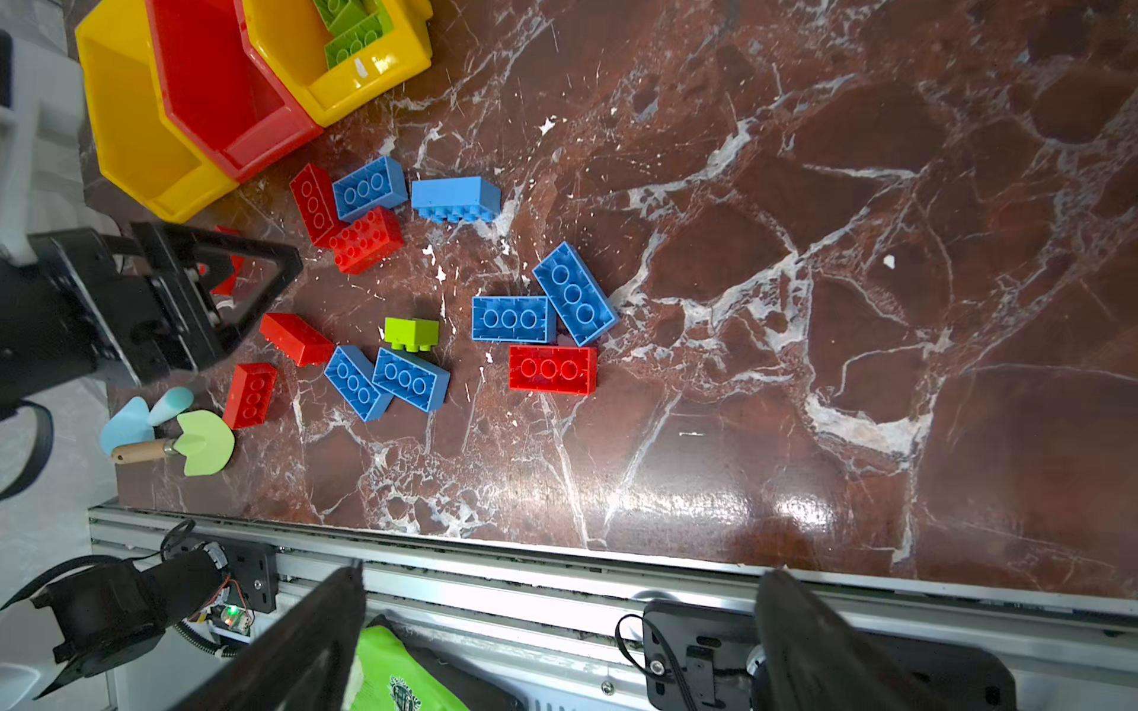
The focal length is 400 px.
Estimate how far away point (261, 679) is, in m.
0.06
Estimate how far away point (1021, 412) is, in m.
0.22
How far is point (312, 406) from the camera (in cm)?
41.8
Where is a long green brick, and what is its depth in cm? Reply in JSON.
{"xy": [373, 25], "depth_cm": 33.8}
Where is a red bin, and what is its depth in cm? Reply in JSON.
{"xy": [231, 105], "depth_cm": 40.3}
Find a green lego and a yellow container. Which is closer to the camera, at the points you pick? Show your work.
Green lego: pixel (412, 334), depth ≈ 32.6 cm
Yellow container: pixel (152, 161), depth ≈ 43.6 cm
Depths: 32.6 < 43.6
Answer: green lego
